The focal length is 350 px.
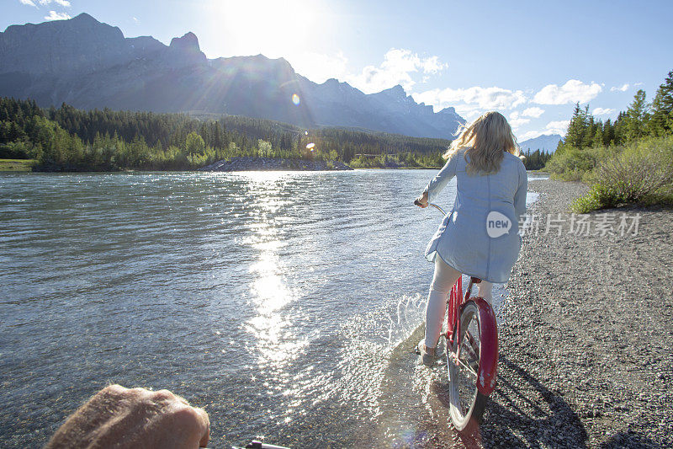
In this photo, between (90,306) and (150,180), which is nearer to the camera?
(90,306)

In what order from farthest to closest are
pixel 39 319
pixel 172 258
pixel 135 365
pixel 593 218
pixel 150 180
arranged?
pixel 150 180 → pixel 593 218 → pixel 172 258 → pixel 39 319 → pixel 135 365

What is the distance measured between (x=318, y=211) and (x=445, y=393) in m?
16.9

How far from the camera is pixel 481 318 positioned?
316 cm

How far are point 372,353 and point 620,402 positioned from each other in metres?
2.80

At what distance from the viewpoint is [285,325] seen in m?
5.75

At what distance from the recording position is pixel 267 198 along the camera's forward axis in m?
28.7

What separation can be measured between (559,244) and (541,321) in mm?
7381

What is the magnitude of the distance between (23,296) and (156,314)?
10.3 ft

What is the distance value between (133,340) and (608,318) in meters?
7.66

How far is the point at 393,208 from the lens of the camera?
2267 centimetres

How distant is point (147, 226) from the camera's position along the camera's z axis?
15266 millimetres

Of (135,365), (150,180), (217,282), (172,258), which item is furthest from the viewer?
(150,180)

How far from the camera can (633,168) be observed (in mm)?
16969

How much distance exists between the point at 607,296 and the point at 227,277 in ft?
26.5

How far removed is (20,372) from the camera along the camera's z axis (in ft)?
14.2

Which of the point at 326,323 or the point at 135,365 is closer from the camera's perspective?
the point at 135,365

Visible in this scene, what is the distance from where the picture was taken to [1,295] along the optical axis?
700 centimetres

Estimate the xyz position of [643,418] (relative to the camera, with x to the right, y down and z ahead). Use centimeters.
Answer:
(306, 193, 347)

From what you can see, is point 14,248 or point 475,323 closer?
point 475,323

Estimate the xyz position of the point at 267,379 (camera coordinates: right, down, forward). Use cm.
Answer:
(-84, 190, 426)

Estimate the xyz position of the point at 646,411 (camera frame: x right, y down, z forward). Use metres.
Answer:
(3.18, 1.91, 3.56)

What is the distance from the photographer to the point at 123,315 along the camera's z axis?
603 centimetres
